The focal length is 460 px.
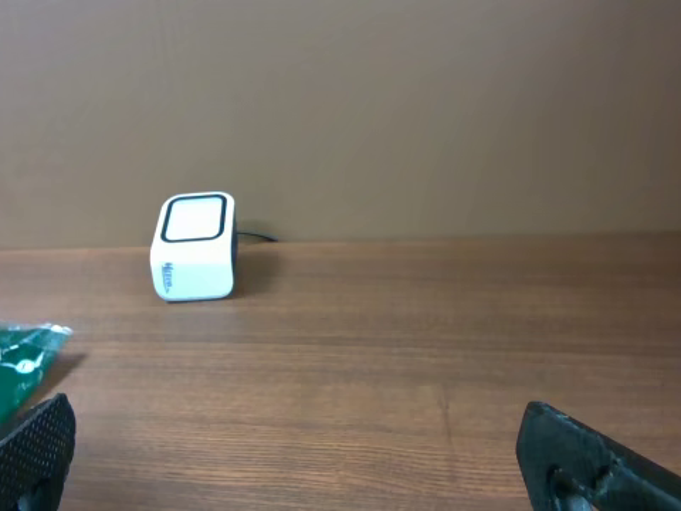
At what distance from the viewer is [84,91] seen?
555 mm

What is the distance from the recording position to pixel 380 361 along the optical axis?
1.327 ft

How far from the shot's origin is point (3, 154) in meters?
0.591

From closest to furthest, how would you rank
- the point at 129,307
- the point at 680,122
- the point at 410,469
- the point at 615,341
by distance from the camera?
1. the point at 410,469
2. the point at 615,341
3. the point at 129,307
4. the point at 680,122

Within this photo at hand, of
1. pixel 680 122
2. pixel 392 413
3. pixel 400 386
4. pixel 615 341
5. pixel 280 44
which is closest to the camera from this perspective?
pixel 392 413

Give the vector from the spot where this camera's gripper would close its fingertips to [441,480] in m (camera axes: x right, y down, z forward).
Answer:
(0.073, 0.108, 0.203)

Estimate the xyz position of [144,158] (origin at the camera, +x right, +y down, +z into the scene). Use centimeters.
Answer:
(-26.3, -13.0, 59.3)

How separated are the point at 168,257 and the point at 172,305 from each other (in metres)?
0.055

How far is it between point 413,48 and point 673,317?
380 mm

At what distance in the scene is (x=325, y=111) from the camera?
0.566 meters

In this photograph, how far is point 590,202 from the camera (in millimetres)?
615

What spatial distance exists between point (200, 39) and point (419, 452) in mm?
494

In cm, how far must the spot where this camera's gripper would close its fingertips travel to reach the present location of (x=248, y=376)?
30.9

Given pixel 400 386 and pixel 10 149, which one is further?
pixel 10 149

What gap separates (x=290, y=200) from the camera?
24.34 inches

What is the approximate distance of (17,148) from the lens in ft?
1.929

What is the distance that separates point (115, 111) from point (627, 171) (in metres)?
0.647

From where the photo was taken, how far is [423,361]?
1.326 feet

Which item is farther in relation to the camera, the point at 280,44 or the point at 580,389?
the point at 280,44

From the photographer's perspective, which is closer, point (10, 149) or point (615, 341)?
point (615, 341)

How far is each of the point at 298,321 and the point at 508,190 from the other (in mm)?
330

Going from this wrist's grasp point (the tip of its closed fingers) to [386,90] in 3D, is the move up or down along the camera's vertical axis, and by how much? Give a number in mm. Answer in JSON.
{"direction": "up", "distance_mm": 232}

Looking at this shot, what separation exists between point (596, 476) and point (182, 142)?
0.594 metres

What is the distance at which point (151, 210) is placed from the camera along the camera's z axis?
24.66 inches

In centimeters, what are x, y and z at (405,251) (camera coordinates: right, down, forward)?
(8.2, -0.5, 60.4)

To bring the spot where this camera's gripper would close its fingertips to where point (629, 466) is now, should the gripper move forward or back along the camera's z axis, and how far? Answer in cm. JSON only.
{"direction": "back", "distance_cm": 2.4}

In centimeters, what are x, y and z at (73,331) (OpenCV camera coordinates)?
(-27.7, 7.9, 45.2)
